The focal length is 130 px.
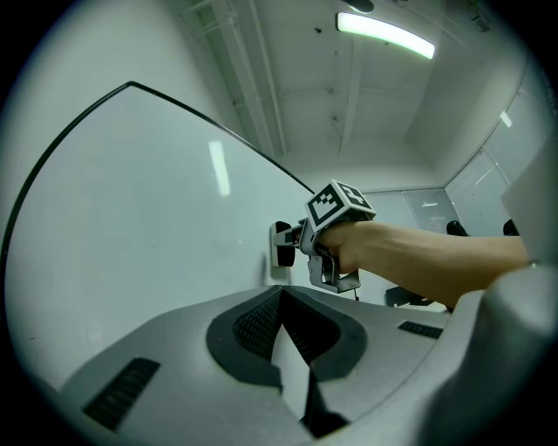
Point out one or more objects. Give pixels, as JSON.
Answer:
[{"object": "long ceiling light", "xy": [383, 34]}]

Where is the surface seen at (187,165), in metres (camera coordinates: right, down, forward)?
(-0.185, -0.111, 0.219)

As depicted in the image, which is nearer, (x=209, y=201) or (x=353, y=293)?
(x=209, y=201)

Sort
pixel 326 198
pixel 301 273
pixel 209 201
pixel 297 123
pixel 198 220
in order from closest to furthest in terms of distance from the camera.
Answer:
pixel 326 198, pixel 198 220, pixel 209 201, pixel 301 273, pixel 297 123

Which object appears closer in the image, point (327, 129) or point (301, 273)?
point (301, 273)

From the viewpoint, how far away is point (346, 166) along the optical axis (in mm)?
2057

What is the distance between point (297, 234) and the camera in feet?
0.782

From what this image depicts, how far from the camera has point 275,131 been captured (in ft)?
6.594

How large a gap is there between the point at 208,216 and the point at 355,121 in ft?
9.486

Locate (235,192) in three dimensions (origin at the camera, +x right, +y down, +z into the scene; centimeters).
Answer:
(-10.3, -6.7, 29.4)

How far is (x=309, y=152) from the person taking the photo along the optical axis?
7.580 feet

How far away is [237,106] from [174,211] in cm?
216.9

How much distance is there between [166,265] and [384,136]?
3.557m

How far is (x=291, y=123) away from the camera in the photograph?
198.0cm

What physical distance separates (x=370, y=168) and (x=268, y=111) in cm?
195.9

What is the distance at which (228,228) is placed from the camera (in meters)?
0.252

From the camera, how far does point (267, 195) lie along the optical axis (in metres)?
0.377

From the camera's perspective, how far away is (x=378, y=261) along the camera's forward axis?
5.11 inches
